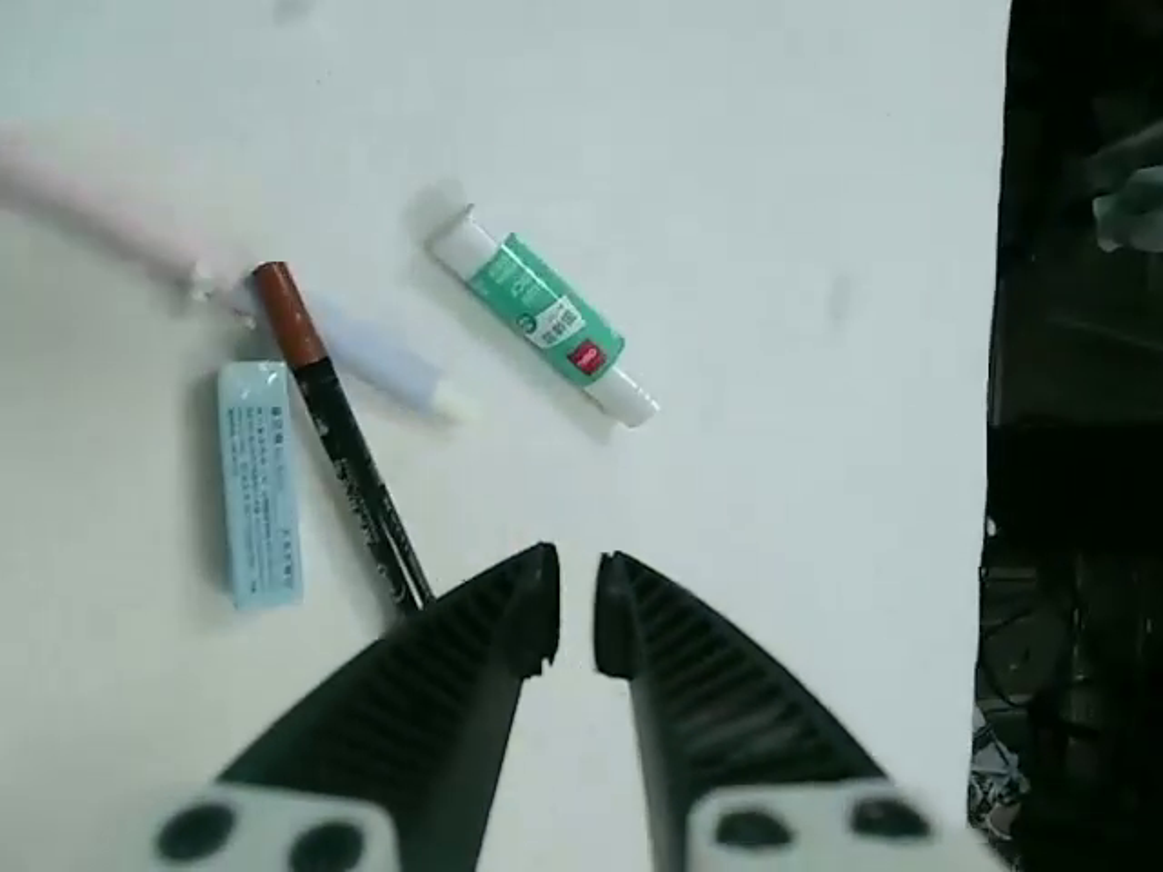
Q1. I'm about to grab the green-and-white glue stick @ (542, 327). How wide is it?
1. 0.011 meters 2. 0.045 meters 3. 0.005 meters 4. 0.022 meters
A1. 4

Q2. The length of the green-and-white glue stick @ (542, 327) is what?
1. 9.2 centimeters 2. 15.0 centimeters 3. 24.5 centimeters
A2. 1

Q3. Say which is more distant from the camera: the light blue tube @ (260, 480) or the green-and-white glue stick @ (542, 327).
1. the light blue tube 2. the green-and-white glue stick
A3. 2

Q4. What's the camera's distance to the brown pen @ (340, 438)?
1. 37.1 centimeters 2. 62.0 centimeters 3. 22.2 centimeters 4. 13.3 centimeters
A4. 3

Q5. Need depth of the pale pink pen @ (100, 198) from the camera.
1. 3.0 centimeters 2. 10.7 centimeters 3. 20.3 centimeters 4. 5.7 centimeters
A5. 3

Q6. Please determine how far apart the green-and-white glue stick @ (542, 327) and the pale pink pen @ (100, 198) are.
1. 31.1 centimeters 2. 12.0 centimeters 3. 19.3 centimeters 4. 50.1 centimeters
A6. 2

